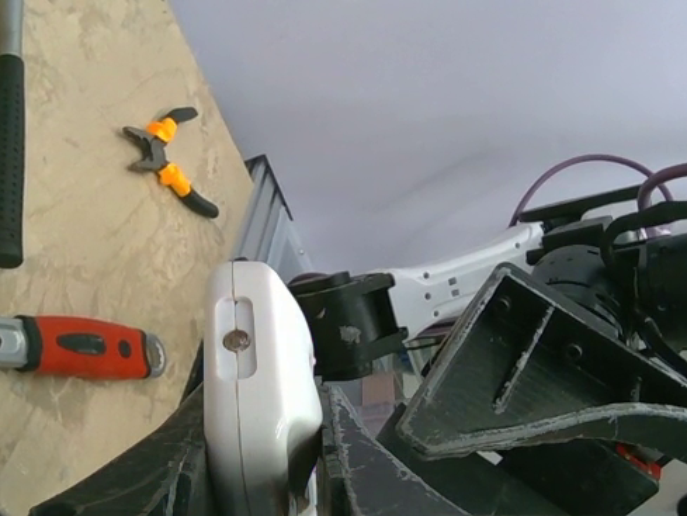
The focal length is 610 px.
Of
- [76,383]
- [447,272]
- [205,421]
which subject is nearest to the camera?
[205,421]

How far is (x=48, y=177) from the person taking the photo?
362 millimetres

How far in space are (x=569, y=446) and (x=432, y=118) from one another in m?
0.554

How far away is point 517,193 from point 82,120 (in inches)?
22.50

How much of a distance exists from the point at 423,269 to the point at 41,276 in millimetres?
317

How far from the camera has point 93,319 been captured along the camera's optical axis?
34.6 cm

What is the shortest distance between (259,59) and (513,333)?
0.557 metres

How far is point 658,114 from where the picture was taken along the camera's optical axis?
2.456 feet

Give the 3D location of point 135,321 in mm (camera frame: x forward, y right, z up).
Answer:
(413, -146, -44)

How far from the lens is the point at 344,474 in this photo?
93 mm

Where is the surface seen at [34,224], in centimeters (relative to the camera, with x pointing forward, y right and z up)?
(34.0, -18.0, 2.0)

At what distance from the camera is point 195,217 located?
1.809 ft

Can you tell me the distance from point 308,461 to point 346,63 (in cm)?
64.2

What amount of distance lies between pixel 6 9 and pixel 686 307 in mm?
401

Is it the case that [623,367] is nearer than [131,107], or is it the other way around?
[623,367]

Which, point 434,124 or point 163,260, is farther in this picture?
point 434,124

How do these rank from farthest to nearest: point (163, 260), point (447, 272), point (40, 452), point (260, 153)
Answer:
point (260, 153), point (447, 272), point (163, 260), point (40, 452)

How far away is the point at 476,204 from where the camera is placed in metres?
0.821

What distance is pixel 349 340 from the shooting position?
1.591 feet

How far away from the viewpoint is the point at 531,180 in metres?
0.799

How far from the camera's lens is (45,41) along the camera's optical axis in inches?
15.66

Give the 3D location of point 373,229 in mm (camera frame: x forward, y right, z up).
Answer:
(843, 39, 38)

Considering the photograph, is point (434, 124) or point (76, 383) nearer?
point (76, 383)
